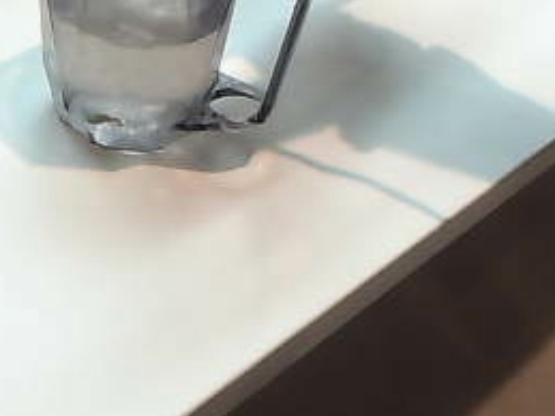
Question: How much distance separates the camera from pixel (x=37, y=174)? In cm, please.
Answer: Estimated at 38.5cm.

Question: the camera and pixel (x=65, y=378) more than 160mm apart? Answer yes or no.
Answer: Yes

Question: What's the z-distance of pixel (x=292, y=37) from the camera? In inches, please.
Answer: Close to 14.3in.

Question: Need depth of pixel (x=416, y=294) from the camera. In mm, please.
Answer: Roughly 1373mm.

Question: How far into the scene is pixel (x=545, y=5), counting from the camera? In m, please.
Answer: It's about 0.531m away.

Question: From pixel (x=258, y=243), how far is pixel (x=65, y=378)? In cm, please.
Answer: I'd say 9.6cm.

